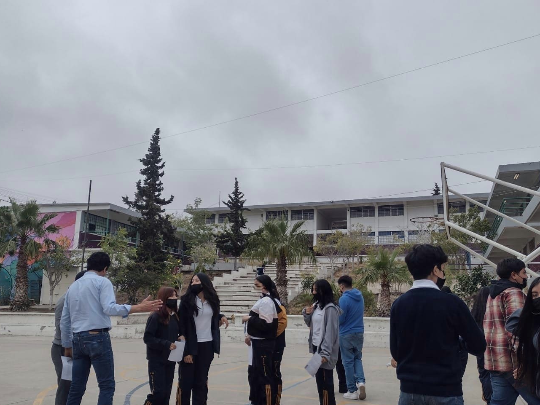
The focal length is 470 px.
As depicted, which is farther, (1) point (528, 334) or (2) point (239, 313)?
(2) point (239, 313)

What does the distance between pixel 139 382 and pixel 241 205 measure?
3355cm

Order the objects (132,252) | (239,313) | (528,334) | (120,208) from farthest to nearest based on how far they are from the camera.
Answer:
(120,208) > (132,252) > (239,313) > (528,334)

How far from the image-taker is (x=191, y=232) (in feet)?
128

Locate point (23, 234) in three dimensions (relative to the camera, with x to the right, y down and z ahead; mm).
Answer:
(-13019, 1713, 24971)

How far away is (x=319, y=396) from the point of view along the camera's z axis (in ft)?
17.4

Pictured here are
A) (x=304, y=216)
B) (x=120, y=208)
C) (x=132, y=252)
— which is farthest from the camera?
(x=304, y=216)

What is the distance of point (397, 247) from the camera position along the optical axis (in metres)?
20.0

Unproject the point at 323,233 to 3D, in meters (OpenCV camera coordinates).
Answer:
(5.44, 3.17, 47.36)

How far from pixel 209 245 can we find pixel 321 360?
33140 millimetres

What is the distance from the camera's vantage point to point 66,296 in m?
4.73

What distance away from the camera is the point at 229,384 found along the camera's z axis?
8.09 meters

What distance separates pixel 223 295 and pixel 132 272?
5090 mm

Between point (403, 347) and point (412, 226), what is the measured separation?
4414 centimetres

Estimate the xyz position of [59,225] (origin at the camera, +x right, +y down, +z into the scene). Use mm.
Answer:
(-16344, 1828, 36616)

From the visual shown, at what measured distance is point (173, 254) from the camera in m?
42.7

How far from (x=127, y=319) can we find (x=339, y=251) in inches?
691

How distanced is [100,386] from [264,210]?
46423mm

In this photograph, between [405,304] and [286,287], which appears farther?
[286,287]

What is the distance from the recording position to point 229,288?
26.6 m

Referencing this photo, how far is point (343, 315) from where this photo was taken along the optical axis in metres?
6.71

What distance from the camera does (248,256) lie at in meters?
21.7
